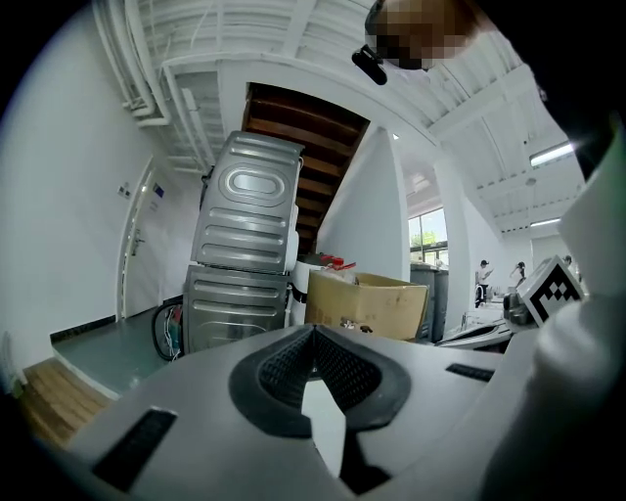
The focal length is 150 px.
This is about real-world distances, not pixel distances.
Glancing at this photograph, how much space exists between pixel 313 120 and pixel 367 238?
1.34m

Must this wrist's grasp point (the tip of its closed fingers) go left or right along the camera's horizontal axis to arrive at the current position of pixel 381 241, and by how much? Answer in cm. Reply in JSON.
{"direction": "right", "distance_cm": 57.4}

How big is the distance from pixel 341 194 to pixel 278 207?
4.869ft

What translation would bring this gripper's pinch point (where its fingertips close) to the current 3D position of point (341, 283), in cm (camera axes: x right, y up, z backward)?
(11.8, -8.9, -53.6)

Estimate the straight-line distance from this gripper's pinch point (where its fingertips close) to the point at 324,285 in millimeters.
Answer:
693

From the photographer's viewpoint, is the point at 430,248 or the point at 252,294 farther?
the point at 430,248

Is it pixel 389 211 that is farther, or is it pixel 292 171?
pixel 389 211

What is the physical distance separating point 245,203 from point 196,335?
70.5cm

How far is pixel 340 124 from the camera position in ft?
4.13

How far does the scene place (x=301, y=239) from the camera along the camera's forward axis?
8.570ft

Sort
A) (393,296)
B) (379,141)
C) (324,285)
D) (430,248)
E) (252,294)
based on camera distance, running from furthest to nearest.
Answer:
(430,248)
(379,141)
(324,285)
(252,294)
(393,296)

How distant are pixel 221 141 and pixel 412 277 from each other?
9.504ft

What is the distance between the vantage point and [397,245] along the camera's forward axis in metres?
1.03

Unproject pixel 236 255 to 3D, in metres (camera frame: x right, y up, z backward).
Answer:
(-0.371, -0.021, -0.660)

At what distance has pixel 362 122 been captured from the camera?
128.1cm

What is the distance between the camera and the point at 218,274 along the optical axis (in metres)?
0.62

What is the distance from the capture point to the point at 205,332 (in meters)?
0.56

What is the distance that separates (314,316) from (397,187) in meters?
1.17

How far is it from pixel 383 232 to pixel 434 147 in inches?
51.24

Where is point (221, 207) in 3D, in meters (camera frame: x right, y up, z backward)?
(-0.460, 0.218, -0.653)

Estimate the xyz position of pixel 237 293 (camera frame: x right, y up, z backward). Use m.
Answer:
(-0.364, -0.198, -0.644)

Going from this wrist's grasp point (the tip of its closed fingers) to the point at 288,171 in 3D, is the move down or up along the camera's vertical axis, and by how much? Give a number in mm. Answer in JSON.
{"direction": "up", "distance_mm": 522}

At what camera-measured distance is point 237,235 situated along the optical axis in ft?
2.20

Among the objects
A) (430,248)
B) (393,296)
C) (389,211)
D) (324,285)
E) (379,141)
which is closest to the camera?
(393,296)

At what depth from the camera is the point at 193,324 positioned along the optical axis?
1.792 feet

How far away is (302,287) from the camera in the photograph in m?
1.40

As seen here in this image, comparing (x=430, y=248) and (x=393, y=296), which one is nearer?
(x=393, y=296)
